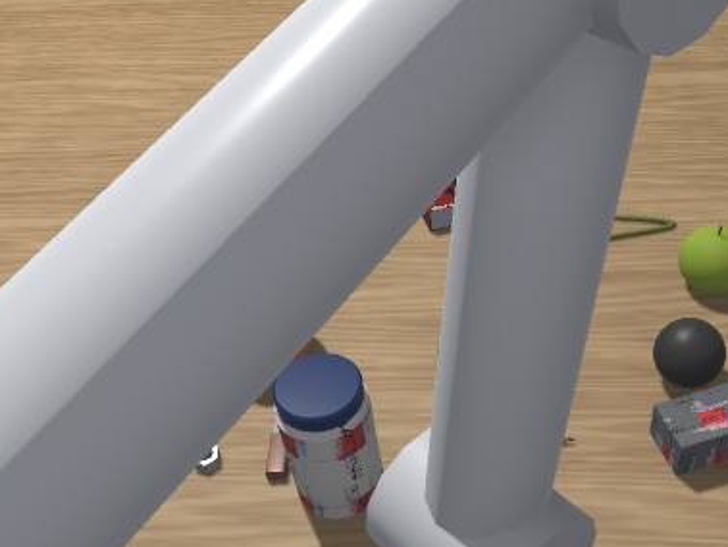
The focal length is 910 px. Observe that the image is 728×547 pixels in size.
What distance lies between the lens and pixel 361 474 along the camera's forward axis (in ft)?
2.075

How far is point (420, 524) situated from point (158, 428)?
29.7 centimetres

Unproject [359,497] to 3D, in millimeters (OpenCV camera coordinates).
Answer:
(-3, 161, 646)

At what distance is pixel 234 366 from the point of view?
24.2cm

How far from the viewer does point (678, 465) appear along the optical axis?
0.641m

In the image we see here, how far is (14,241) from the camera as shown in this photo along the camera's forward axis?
3.147ft

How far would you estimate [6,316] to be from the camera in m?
0.233

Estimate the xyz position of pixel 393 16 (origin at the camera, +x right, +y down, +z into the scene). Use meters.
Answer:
(0.009, -0.073, 0.261)

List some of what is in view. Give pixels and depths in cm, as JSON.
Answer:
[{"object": "jar", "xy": [328, 434], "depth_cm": 59.5}]

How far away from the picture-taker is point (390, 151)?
0.836 feet

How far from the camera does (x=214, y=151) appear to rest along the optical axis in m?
0.246

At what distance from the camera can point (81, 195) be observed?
39.62 inches
